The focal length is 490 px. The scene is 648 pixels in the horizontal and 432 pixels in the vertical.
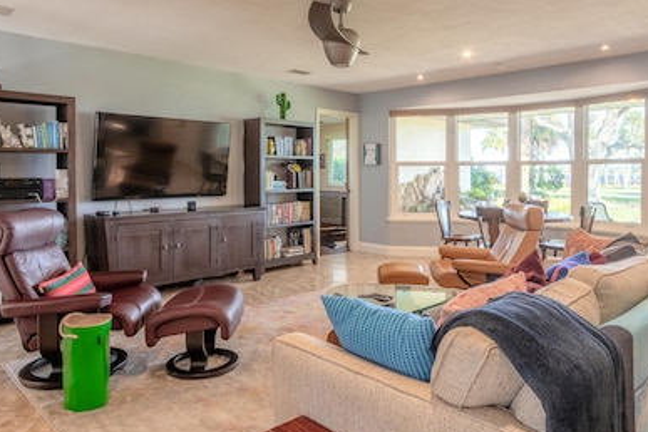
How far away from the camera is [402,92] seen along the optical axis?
671cm

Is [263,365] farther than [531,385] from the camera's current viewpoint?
Yes

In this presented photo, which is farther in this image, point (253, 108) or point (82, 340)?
point (253, 108)

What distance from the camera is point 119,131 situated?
483 centimetres

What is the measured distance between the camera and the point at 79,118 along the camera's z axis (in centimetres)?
474

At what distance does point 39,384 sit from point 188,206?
2.67 m

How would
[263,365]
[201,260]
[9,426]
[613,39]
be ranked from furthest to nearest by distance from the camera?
[201,260] → [613,39] → [263,365] → [9,426]

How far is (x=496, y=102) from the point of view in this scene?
6.06 m

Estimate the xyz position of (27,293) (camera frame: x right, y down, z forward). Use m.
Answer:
(-1.65, 0.42, 2.93)

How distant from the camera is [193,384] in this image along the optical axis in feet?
9.67

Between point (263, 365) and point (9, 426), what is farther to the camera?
point (263, 365)

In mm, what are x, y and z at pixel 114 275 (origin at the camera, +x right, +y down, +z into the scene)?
(-1417, 388, 3514)

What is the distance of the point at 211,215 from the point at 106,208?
1002 millimetres

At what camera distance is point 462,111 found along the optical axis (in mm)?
6479

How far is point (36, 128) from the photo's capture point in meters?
4.20

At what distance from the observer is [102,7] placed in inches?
139

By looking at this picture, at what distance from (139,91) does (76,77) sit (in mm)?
596

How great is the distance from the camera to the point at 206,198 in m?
5.73

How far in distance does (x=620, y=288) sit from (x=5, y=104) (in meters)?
4.79

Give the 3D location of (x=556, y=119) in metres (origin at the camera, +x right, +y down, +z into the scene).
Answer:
(2.97, -1.23, 5.85)

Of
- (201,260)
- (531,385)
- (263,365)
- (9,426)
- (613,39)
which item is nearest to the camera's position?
(531,385)

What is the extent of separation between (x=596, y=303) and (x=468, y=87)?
4.94 m

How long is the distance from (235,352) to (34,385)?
1.11 metres
